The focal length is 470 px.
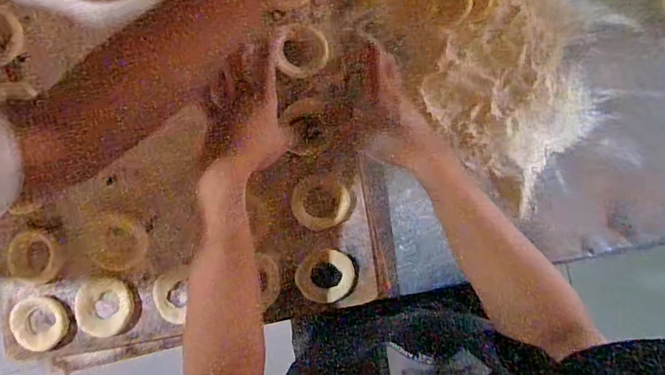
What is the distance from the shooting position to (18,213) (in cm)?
51.5

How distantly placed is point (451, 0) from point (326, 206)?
28.8cm

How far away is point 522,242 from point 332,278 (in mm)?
207

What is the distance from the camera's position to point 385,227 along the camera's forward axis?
0.574m

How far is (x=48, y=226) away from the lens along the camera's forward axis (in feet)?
1.709

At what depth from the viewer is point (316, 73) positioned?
0.535 meters

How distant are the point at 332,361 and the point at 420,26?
15.65 inches

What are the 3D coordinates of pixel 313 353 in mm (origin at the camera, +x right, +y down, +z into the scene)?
(-21, 178, 503)

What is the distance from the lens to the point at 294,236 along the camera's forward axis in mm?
529

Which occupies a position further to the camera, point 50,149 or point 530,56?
point 530,56

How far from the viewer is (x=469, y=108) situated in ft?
1.893

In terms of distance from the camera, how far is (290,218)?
530 millimetres

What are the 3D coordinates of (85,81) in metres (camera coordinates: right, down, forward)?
(-0.263, -0.113, 0.498)

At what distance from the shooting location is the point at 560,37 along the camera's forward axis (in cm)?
58.0

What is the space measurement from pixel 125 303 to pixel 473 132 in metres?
0.457

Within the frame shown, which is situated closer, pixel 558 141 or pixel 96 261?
pixel 96 261

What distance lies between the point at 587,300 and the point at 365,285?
26.8 centimetres

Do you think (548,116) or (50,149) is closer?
(50,149)

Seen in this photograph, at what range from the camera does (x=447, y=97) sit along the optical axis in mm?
575

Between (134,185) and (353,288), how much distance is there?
272 mm

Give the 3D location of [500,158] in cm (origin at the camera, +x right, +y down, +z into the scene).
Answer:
(20.8, -3.6, 57.9)
